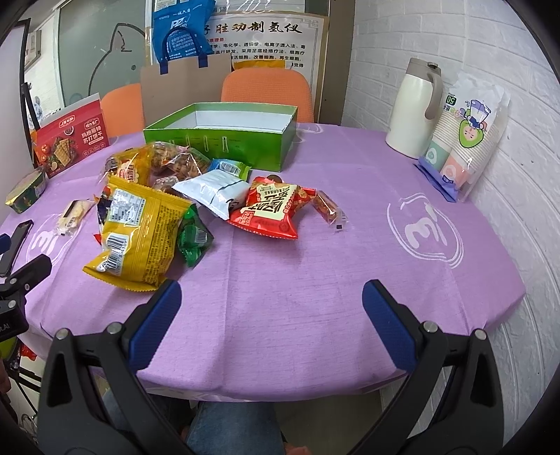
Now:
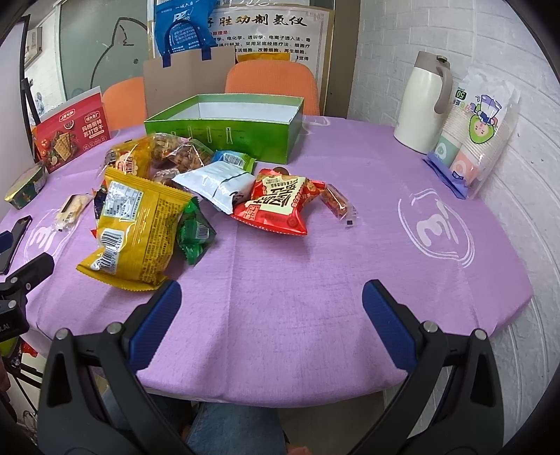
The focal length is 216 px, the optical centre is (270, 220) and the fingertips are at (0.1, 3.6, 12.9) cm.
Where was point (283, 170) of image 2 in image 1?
[276, 178]
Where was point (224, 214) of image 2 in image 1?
[221, 220]
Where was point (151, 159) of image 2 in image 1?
[150, 167]
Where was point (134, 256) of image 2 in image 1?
[138, 258]
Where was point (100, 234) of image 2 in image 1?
[105, 238]
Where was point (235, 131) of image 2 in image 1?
[230, 141]
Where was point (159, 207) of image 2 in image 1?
[161, 214]
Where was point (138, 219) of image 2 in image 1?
[142, 224]
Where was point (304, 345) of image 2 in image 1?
[296, 341]
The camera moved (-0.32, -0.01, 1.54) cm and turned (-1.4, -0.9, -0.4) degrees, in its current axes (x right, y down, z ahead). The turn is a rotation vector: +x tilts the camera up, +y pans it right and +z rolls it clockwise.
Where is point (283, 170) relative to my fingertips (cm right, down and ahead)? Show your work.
Match in image 1: (276, 178)
Lens distortion: small
Without the rotation = (276, 178) rotated by (1.4, 0.9, 0.4) degrees = (280, 173)
Shift in x = 280 - 283 = -3 px, too small to triangulate
Estimated depth ~ 29.0 cm
Right of the camera = (x - centre x) * depth / focal length = (283 - 270) * 29.0 / 216 = 1.7 cm
Down from the camera = (y - centre y) * depth / focal length = (170 - 220) * 29.0 / 216 = -6.7 cm
Offset = (right, down, depth) - fingertips = (1.7, -6.7, 29.0) - (0.1, 3.6, 12.9) = (1.6, -10.3, 16.1) cm
Between the fingers? no
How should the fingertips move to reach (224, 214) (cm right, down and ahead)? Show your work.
Match in image 1: (221, 220)
Lens distortion: small
Without the rotation = (221, 220) rotated by (1.4, 0.9, 0.4) degrees = (225, 214)
Shift in x = 225 - 224 = 1 px, too small to triangulate
Estimated depth ~ 24.4 cm
Right of the camera = (x - centre x) * depth / focal length = (224 - 270) * 24.4 / 216 = -5.2 cm
Down from the camera = (y - centre y) * depth / focal length = (214 - 220) * 24.4 / 216 = -0.7 cm
Offset = (right, down, depth) - fingertips = (-5.2, -0.7, 24.4) - (0.1, 3.6, 12.9) = (-5.3, -4.3, 11.5) cm
Between the fingers? no
